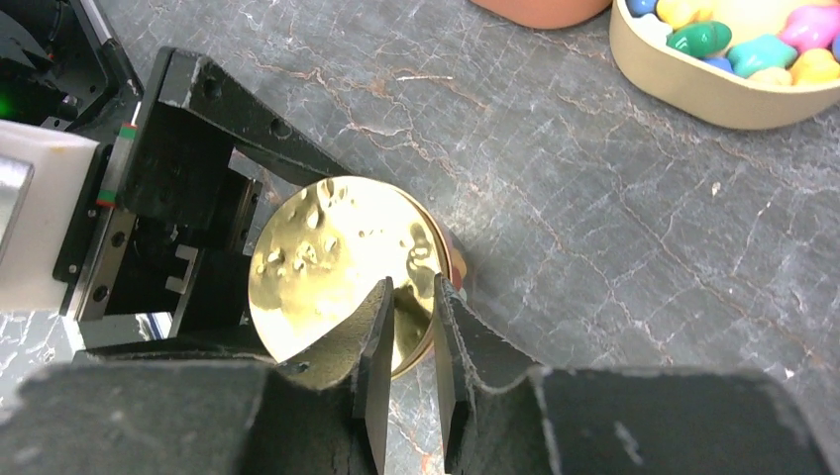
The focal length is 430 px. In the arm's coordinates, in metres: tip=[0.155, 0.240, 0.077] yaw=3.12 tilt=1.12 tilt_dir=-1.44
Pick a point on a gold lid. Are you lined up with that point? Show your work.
Gold lid: at (348, 235)
Spot straight below the gripper: (416, 288)
Error right in the picture ≈ -0.026 m
Error up in the picture ≈ 0.020 m
Picture right, in the arm's axes = (cos(yaw), sin(yaw)) = (cos(3.12), sin(3.12)) = (-1.000, 0.022)
Picture up, in the arm's axes = (-sin(yaw), cos(yaw)) = (-0.022, -1.000)
Move = error right · picture right + error up · picture up = -0.026 · (-1.000, 0.022) + 0.020 · (-0.022, -1.000) = (0.026, -0.021) m
New position = tip + move = (0.155, 0.240) + (0.026, -0.021) = (0.181, 0.219) m
Length of the move = √(0.026² + (-0.021)²) = 0.033 m
Lined up (within 0.02 m)? 0.033 ≥ 0.02, so no
